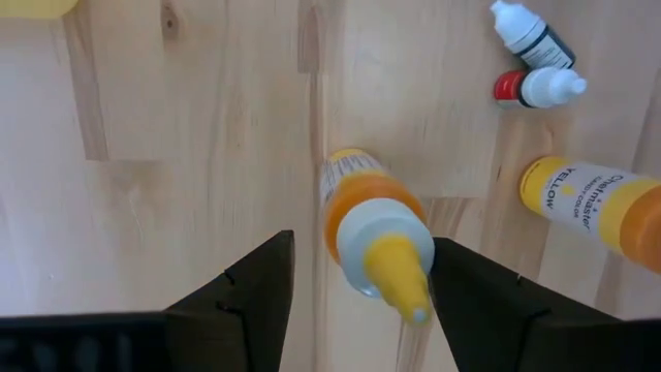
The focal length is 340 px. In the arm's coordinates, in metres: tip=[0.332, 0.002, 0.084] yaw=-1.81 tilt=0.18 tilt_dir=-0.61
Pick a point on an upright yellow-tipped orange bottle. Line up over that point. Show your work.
Upright yellow-tipped orange bottle: pixel (372, 233)
Spot straight below the gripper: (364, 247)
Gap right in the picture ≈ 0.000 m
Gap up in the picture ≈ 0.010 m
Picture right, in the arm's axes = (cos(yaw), sin(yaw)) = (cos(-1.81), sin(-1.81)) = (-0.237, -0.972)
Picture up, in the arm's axes = (-sin(yaw), cos(yaw)) = (0.972, -0.237)
Move = gap right * picture right + gap up * picture up = 0.000 * (-0.237, -0.972) + 0.010 * (0.972, -0.237) = (0.010, -0.002) m
Goal = tip + move = (0.332, 0.002) + (0.010, -0.002) = (0.342, 0.000) m
Distance to move = sqrt(0.010^2 + (-0.002)^2) = 0.010 m
Lined up before moving (within 0.02 m)? 0.010 < 0.02, so yes
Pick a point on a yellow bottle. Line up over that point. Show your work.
Yellow bottle: pixel (594, 202)
Spot straight below the gripper: (364, 247)
Gap right in the picture ≈ 0.104 m
Gap up in the picture ≈ 0.007 m
Picture right, in the arm's axes = (cos(yaw), sin(yaw)) = (cos(-1.81), sin(-1.81)) = (-0.237, -0.972)
Picture up, in the arm's axes = (-sin(yaw), cos(yaw)) = (0.972, -0.237)
Move = gap right * picture right + gap up * picture up = 0.104 * (-0.237, -0.972) + 0.007 * (0.972, -0.237) = (-0.018, -0.103) m
Goal = tip + move = (0.332, 0.002) + (-0.018, -0.103) = (0.314, -0.101) m
Distance to move = sqrt((-0.018)^2 + (-0.103)^2) = 0.105 m
Lined up before moving (within 0.02 m)? 0.105 >= 0.02, so no
